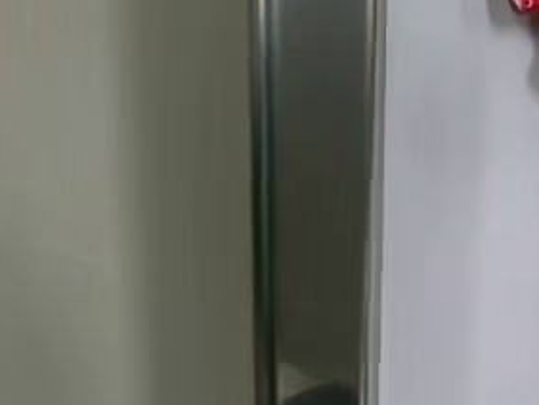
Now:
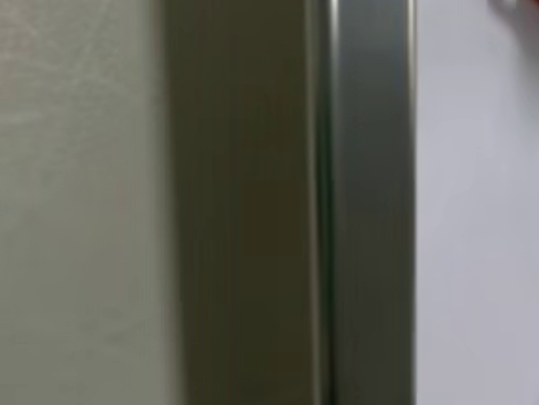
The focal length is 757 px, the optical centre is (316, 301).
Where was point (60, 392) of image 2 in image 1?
out of view
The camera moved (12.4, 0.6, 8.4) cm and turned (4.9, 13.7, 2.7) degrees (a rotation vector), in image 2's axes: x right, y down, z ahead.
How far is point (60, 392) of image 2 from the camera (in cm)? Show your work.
Same point in image 1: out of view, so can't triangulate
Depth by eye ≈ 9.6 cm
